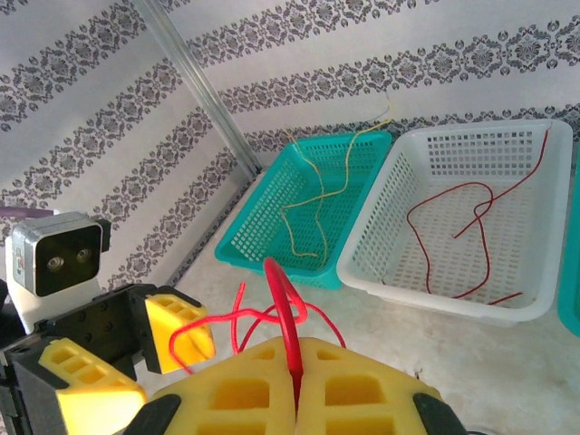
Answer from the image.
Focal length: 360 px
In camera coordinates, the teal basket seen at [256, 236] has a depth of 29 inches.
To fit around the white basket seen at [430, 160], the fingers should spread 11 inches.
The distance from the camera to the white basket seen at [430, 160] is 27 inches.
